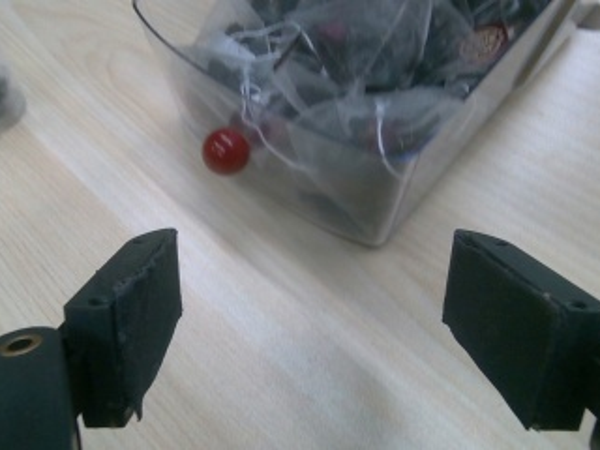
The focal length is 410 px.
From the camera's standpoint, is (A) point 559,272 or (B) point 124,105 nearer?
(A) point 559,272

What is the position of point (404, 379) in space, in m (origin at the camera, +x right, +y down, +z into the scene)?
(0.034, 0.052, 0.138)

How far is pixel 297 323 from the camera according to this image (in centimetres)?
14.5

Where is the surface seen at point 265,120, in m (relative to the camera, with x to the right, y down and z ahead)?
(-0.012, -0.034, 0.132)

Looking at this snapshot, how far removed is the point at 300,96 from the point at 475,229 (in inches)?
3.74

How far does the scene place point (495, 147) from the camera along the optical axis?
0.674ft

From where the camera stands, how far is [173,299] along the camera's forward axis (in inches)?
3.60

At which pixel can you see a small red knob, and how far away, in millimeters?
[225,149], 142 millimeters

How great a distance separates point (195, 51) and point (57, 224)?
91 mm

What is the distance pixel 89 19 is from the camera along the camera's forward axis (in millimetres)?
244

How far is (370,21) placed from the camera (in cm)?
15.2

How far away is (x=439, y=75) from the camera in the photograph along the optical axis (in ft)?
0.50

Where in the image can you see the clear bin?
(366, 177)

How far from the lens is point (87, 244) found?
0.16 metres

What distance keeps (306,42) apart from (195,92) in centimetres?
4.5

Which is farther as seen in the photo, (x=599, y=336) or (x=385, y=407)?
(x=385, y=407)

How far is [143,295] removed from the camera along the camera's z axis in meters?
0.07

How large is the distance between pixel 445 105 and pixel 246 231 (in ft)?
0.28

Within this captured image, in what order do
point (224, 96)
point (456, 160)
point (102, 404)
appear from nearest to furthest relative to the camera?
point (102, 404) → point (224, 96) → point (456, 160)
